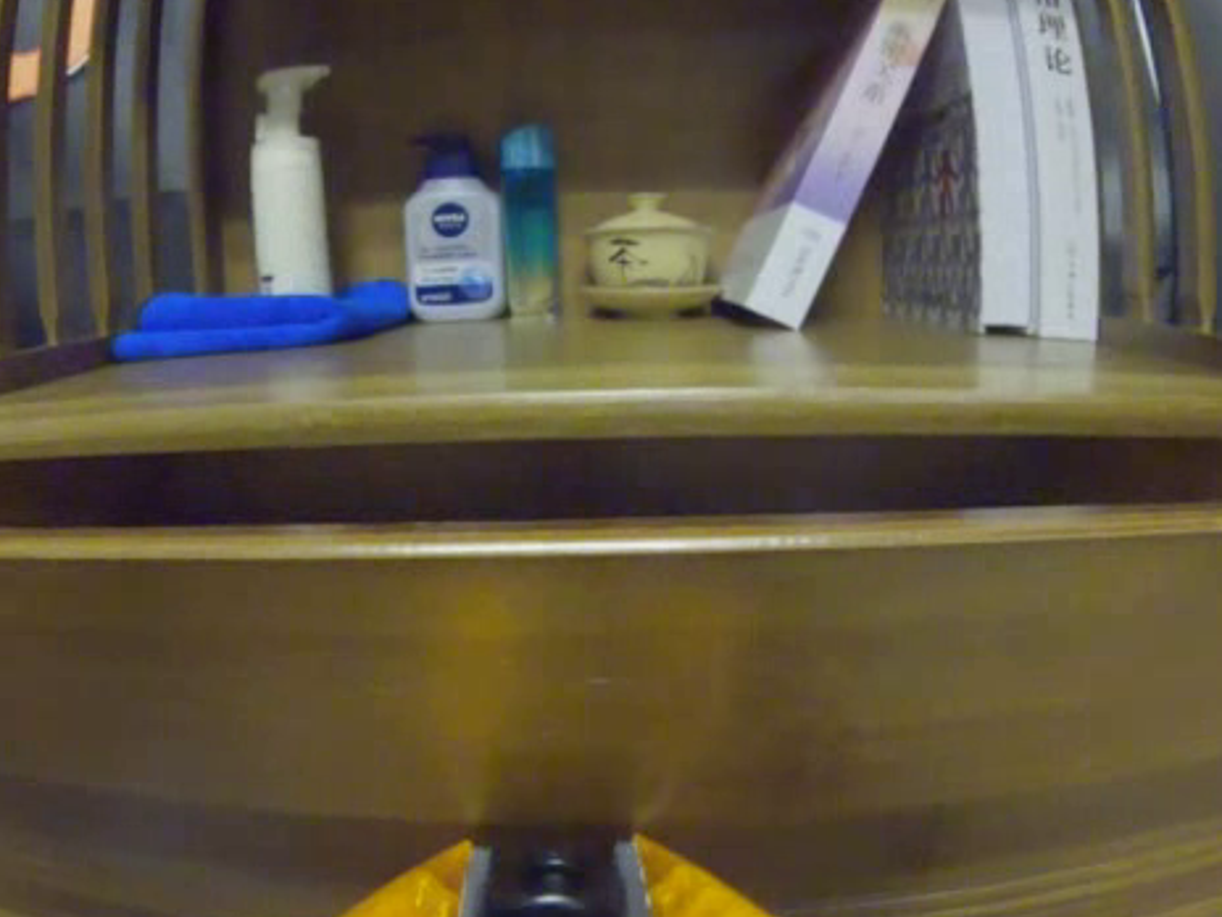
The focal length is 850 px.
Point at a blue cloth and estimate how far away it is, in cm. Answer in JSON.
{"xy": [259, 322], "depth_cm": 42.2}
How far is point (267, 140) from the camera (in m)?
0.448
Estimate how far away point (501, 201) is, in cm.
50.8
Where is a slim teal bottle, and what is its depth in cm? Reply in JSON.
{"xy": [528, 220], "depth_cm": 50.6}
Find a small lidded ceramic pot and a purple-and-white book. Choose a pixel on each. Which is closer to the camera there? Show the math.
Small lidded ceramic pot: at (646, 254), depth ≈ 46.2 cm
Purple-and-white book: at (838, 151), depth ≈ 35.8 cm
Depths: 35.8 < 46.2
Answer: purple-and-white book
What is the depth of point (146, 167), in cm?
42.8
